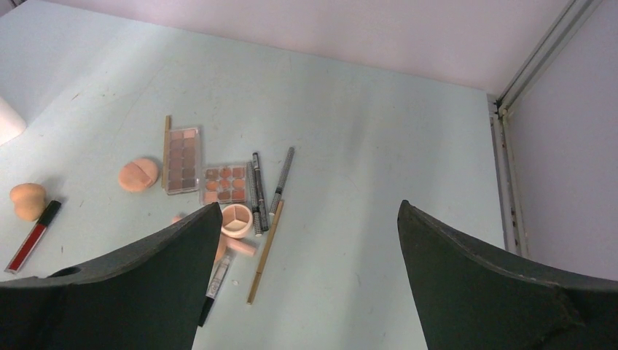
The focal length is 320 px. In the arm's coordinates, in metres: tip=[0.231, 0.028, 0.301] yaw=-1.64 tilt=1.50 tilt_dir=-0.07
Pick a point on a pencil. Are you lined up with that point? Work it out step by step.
Pencil: pixel (280, 207)
Going straight down, the gripper lands at: (296, 323)
Offset right in the picture: about -0.028 m
Offset up in the picture: about 0.161 m
Picture right, in the arm's axes = (cos(yaw), sin(yaw)) = (cos(-1.64), sin(-1.64)) = (-0.069, -0.998)
Picture up, in the arm's axes = (-sin(yaw), cos(yaw)) = (0.998, -0.069)
Move = offset right * picture right + offset up * picture up = -0.028 * (-0.069, -0.998) + 0.161 * (0.998, -0.069) = (0.163, 0.017) m
New position = tip + move = (0.231, 0.028) + (0.163, 0.017) = (0.394, 0.045) m
Distance to move = sqrt(0.163^2 + 0.017^2) = 0.164 m
Lined up (within 0.02 m)? 0.164 >= 0.02, so no
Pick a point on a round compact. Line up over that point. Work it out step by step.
Round compact: pixel (237, 213)
Going straight down, the gripper lands at: (296, 323)
Offset right in the picture: about -0.089 m
Offset up in the picture: about 0.144 m
Picture right, in the arm's axes = (cos(yaw), sin(yaw)) = (cos(-1.64), sin(-1.64)) = (-0.069, -0.998)
Picture up, in the arm's axes = (-sin(yaw), cos(yaw)) = (0.998, -0.069)
Move = offset right * picture right + offset up * picture up = -0.089 * (-0.069, -0.998) + 0.144 * (0.998, -0.069) = (0.150, 0.079) m
New position = tip + move = (0.231, 0.028) + (0.150, 0.079) = (0.381, 0.107) m
Distance to move = sqrt(0.150^2 + 0.079^2) = 0.170 m
Lined up already (within 0.02 m)? 0.170 >= 0.02, so no
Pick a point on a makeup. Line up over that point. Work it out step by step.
Makeup: pixel (183, 163)
Going straight down, the gripper lands at: (296, 323)
Offset right in the picture: about -0.190 m
Offset up in the picture: about 0.236 m
Picture right, in the arm's axes = (cos(yaw), sin(yaw)) = (cos(-1.64), sin(-1.64)) = (-0.069, -0.998)
Picture up, in the arm's axes = (-sin(yaw), cos(yaw)) = (0.998, -0.069)
Move = offset right * picture right + offset up * picture up = -0.190 * (-0.069, -0.998) + 0.236 * (0.998, -0.069) = (0.249, 0.173) m
New position = tip + move = (0.231, 0.028) + (0.249, 0.173) = (0.480, 0.201) m
Distance to move = sqrt(0.249^2 + 0.173^2) = 0.303 m
Lined up already (within 0.02 m)? 0.303 >= 0.02, so no
